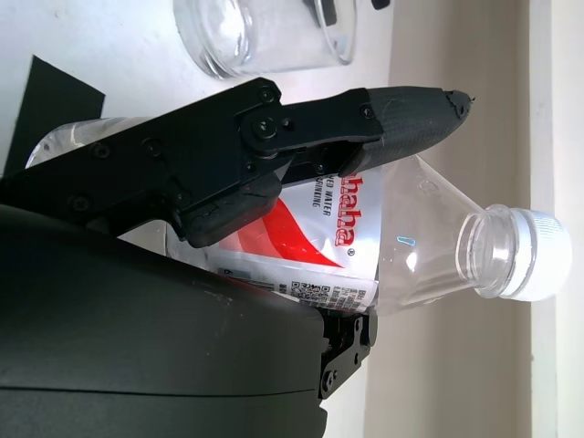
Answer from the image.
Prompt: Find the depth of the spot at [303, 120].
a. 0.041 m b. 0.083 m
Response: b. 0.083 m

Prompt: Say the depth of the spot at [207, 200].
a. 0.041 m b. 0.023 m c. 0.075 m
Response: c. 0.075 m

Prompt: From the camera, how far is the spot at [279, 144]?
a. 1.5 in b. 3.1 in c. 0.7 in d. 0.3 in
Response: b. 3.1 in

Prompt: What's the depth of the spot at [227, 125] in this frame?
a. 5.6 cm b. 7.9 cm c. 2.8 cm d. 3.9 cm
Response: b. 7.9 cm

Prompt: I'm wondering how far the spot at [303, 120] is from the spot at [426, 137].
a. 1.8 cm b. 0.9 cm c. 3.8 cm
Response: c. 3.8 cm

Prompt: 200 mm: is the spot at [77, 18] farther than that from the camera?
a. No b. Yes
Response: a. No

